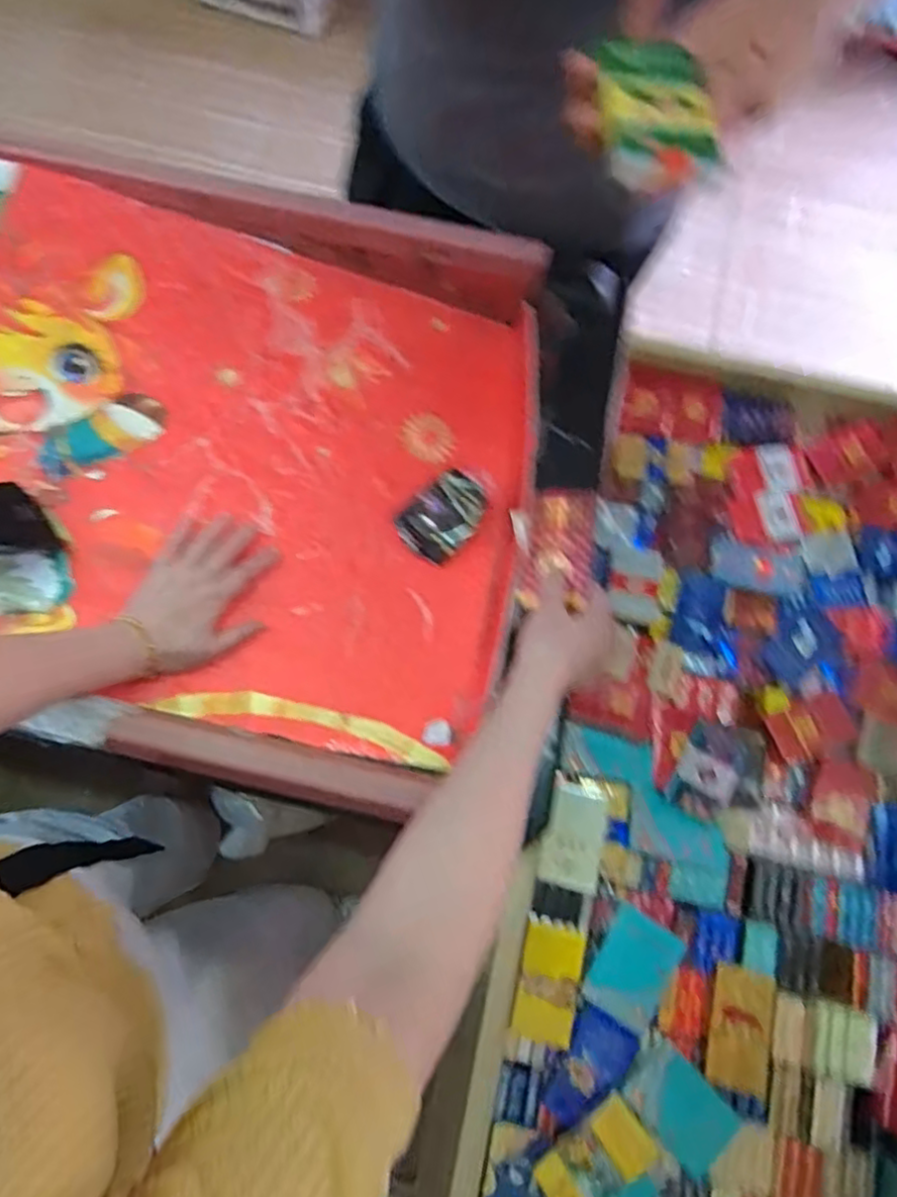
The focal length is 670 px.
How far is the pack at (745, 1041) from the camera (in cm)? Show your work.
Endpoints: (747, 970), (734, 1093)
Physical size ≈ 11.7 cm
Size in the image = √((747 − 734)² + (1093 − 970)²) = 124 px
Depth = focal length × physical size / size in the image = 670 × 11.7 / 124 = 63.2 cm
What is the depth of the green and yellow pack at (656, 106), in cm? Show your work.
Endpoints: (656, 40), (656, 194)
Physical size ≈ 8.1 cm
Size in the image = 194 − 40 = 154 px
Depth = focal length × physical size / size in the image = 670 × 8.1 / 154 = 35.2 cm
